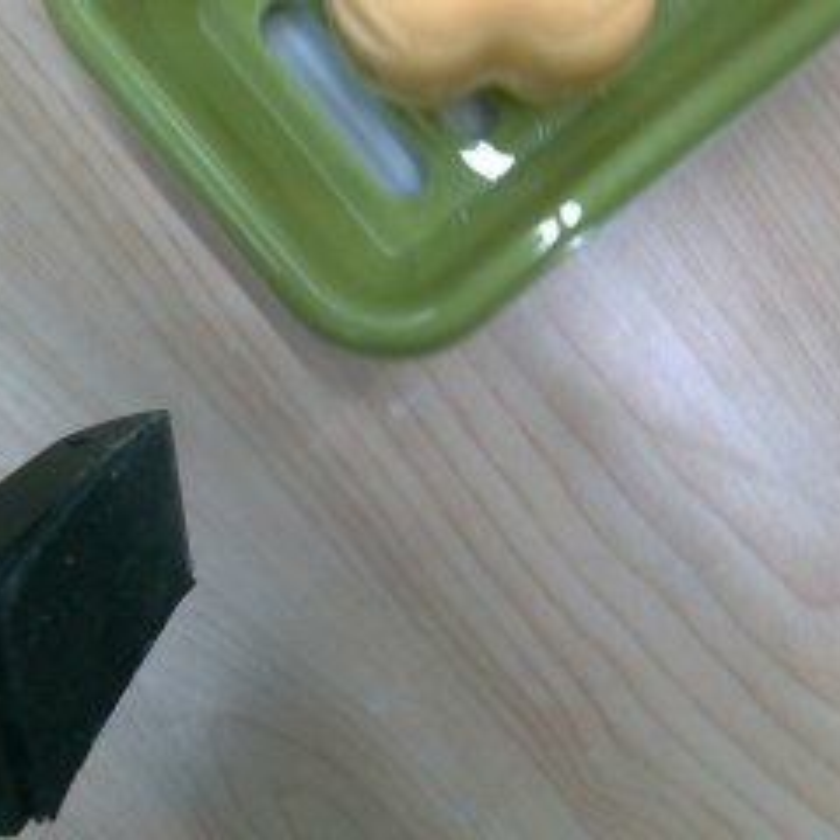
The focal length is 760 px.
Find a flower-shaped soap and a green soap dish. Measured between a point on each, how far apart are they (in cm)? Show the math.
Flower-shaped soap: pixel (435, 47), depth ≈ 11.9 cm
Green soap dish: pixel (393, 264), depth ≈ 14.7 cm
Offset across the image ≈ 3.0 cm
Depth offset = 14.7 − 11.9 = 2.8 cm
Distance = √(offset across the image² + depth offset²) = √(3.0² + 2.8²) = 4.1 cm
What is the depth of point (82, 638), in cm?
7.1
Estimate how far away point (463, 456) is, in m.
0.16
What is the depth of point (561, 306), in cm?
16.0
